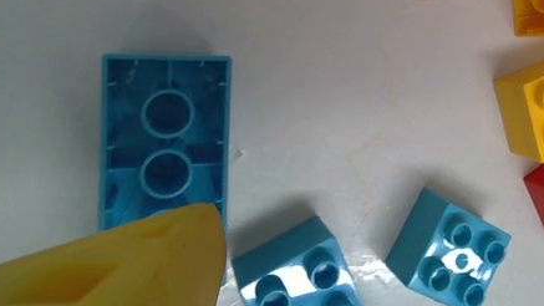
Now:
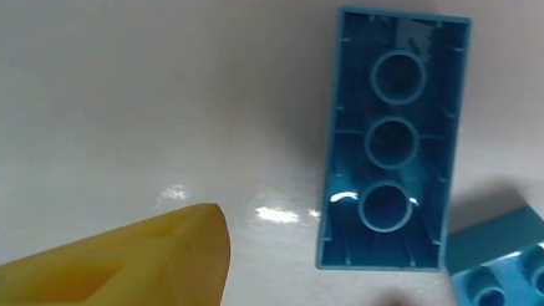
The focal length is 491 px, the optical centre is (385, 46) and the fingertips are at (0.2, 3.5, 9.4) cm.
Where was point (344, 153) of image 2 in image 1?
[124, 189]
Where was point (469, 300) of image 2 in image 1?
out of view
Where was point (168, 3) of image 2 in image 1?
out of view
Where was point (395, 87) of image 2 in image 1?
[167, 123]
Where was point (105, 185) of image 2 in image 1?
out of view
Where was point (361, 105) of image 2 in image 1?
[134, 142]
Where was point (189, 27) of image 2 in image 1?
out of view
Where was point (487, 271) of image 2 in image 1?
[274, 279]
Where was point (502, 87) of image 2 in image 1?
[280, 113]
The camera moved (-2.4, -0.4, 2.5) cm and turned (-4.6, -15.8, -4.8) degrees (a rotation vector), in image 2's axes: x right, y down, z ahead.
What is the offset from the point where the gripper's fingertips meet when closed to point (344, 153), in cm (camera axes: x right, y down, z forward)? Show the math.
In image 1: (124, 189)
Lens distortion: small
With the camera's turn undone = (124, 189) rotated by (4.6, 15.8, 4.8) degrees = (274, 121)
Disparity in x = 274 - 344 = -70 px
Pixels from centre = 274 - 385 = -111 px
Depth = (focal length · move right - pixels from centre · move ahead) / disparity = (491 · (-2.4) - (-111) · 2.5) / (-70) = (-1178.4 - (-277.5)) / (-70) = -900.9 / (-70) = 12.9 cm
Right of the camera = (x - centre x) · depth / focal length = (344 - 385) · 12.9 / 491 = -1.1 cm
Down from the camera = (y - centre y) · depth / focal length = (153 - 46) · 12.9 / 491 = 2.8 cm
Offset = (right, down, depth) - fingertips = (-1.1, 2.8, 12.9) - (0.2, 3.5, 9.4) = (-1.3, -0.7, 3.5) cm
If I closed now, would that point be between the fingertips? no
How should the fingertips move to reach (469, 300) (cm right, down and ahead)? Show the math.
In image 1: out of view, so can't triangulate
Estimated depth ≈ 12.6 cm
Right of the camera = (x - centre x) · depth / focal length = (469 - 385) · 12.6 / 491 = 2.2 cm
Down from the camera = (y - centre y) · depth / focal length = (300 - 46) · 12.6 / 491 = 6.5 cm
Offset = (right, down, depth) - fingertips = (2.2, 6.5, 12.6) - (0.2, 3.5, 9.4) = (2.0, 3.0, 3.2) cm
If I closed now, would that point be between the fingertips? no
